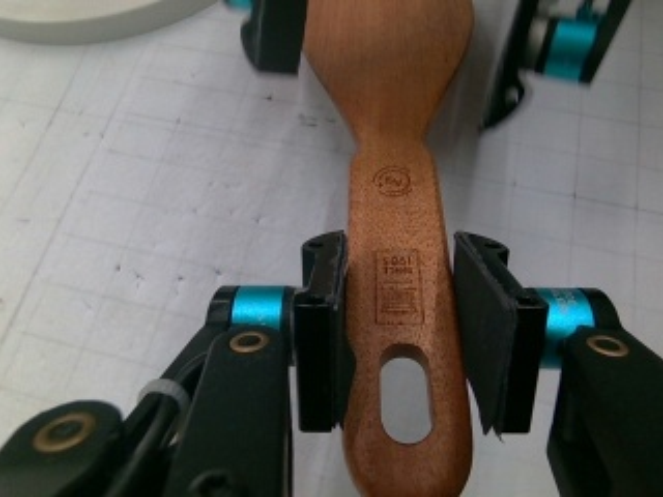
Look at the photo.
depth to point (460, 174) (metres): 0.178
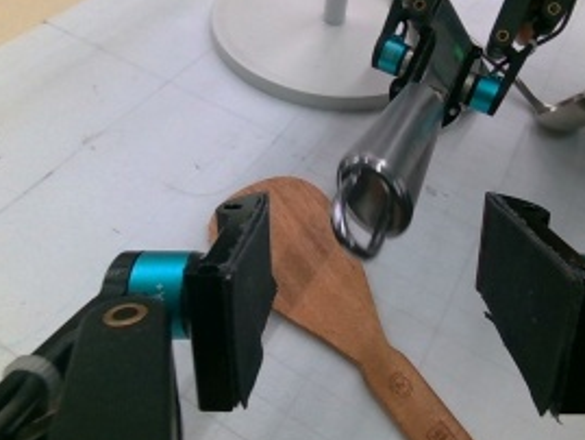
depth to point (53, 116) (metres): 0.337
